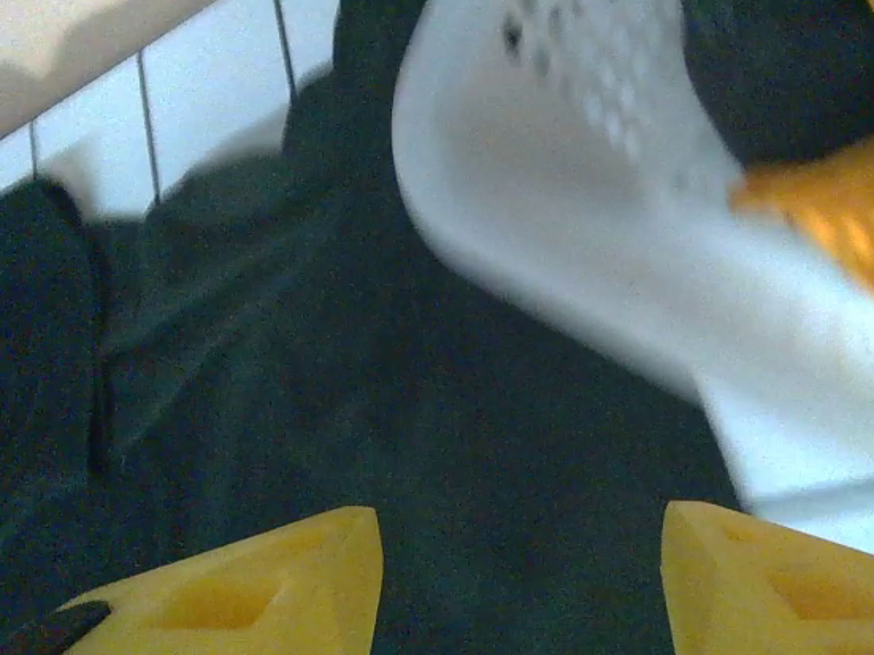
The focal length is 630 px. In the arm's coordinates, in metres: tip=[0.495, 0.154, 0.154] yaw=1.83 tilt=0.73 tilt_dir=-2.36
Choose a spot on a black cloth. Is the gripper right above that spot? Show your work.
Black cloth: at (795, 68)
Spot straight below the gripper: (679, 460)
Error right in the picture ≈ 0.045 m
Error up in the picture ≈ 0.107 m
Picture right, in the arm's axes = (cos(yaw), sin(yaw)) = (cos(1.83), sin(1.83)) = (-0.256, 0.967)
Picture up, in the arm's axes = (-sin(yaw), cos(yaw)) = (-0.967, -0.256)
Move = error right × picture right + error up × picture up = 0.045 × (-0.256, 0.967) + 0.107 × (-0.967, -0.256) = (-0.115, 0.016) m
Target = tip + move = (0.495, 0.154) + (-0.115, 0.016) = (0.380, 0.170) m
Distance to move = √((-0.115)² + 0.016²) = 0.116 m
Lined up (within 0.02 m)? 0.116 ≥ 0.02, so no
